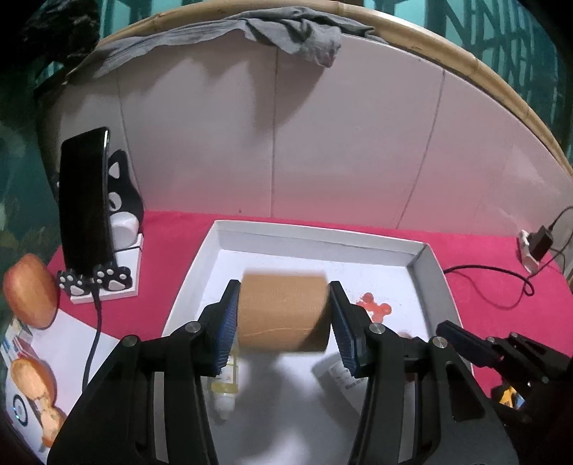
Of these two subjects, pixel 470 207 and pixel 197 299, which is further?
pixel 470 207

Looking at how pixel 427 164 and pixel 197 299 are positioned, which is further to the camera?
pixel 427 164

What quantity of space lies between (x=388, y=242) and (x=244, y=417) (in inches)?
8.84

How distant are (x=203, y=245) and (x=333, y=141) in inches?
7.04

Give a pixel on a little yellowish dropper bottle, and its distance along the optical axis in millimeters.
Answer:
[226,386], 127 millimeters

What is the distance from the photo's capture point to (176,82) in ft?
0.584

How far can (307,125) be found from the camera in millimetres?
219

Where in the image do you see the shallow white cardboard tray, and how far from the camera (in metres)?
[315,243], 0.239 metres

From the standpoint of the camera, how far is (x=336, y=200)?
28.3 cm

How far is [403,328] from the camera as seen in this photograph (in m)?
0.187

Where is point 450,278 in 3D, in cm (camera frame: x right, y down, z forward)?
(23.4, 6.1, 24.2)

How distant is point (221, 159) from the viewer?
0.804 feet

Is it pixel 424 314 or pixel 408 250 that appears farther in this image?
pixel 408 250

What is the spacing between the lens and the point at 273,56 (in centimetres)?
16.8

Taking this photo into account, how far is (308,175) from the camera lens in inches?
10.26

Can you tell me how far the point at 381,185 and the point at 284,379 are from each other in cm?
25.0

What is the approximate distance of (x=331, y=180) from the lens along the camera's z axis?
264 mm

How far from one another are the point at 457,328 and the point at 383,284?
0.384 ft

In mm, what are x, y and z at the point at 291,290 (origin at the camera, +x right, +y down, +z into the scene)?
(4, 28, 108)
